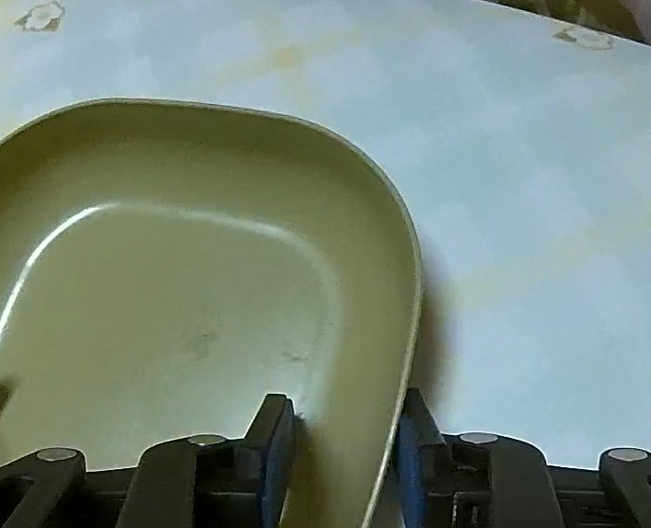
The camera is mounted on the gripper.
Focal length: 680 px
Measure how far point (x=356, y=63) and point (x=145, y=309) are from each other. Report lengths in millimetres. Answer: Approximately 119 mm.
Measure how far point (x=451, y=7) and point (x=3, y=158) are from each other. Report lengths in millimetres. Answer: Approximately 175 mm.
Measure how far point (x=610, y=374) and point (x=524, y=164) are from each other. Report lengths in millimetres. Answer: Approximately 72 mm.
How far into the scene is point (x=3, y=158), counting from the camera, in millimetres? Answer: Approximately 177 mm.
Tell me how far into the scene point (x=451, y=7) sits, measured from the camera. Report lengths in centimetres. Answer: Approximately 25 cm.
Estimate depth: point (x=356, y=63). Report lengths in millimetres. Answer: Approximately 236 mm.
